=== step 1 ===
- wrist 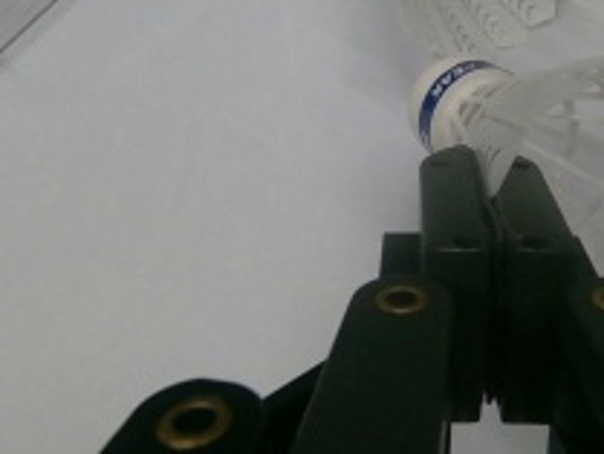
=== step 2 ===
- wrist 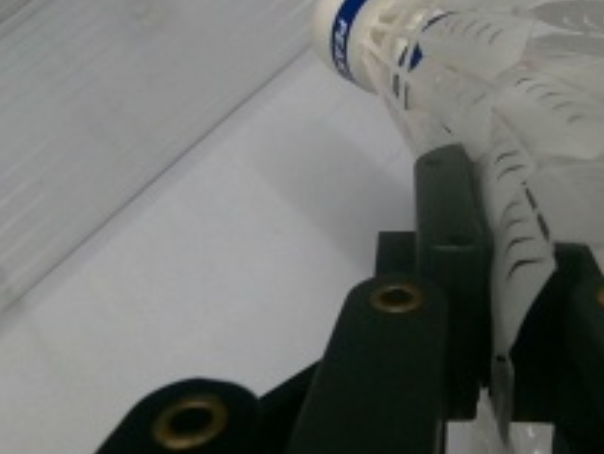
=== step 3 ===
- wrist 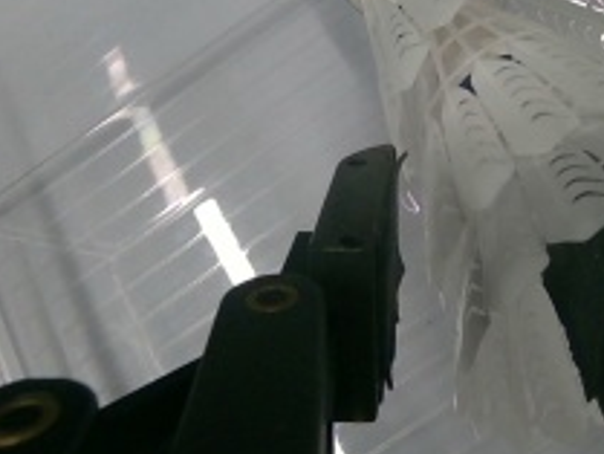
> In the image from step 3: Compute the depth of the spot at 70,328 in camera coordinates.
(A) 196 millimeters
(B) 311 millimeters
A
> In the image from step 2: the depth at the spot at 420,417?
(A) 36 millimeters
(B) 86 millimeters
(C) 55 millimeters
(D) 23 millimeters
C
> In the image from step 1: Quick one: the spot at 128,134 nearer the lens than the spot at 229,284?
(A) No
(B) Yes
A
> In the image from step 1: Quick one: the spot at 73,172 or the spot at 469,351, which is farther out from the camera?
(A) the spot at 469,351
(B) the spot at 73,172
B
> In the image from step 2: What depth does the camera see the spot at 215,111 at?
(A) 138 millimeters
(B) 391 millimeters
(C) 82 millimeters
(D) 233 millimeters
D
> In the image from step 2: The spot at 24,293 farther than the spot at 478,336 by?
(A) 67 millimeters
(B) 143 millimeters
B
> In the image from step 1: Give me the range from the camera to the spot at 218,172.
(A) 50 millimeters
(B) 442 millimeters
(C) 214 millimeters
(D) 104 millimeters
C
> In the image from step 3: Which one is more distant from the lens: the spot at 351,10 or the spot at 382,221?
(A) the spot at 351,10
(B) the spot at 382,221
A
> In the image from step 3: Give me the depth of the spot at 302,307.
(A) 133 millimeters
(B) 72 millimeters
B
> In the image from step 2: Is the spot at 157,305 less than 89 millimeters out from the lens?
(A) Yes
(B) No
B
